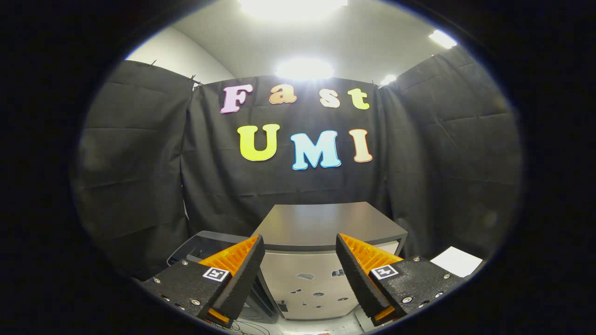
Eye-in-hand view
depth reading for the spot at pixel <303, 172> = 1105 mm
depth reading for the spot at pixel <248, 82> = 1091 mm
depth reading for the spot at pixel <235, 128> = 1063 mm
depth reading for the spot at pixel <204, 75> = 1147 mm
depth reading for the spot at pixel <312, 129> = 1113 mm
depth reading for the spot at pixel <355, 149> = 1093 mm
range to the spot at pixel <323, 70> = 1771 mm
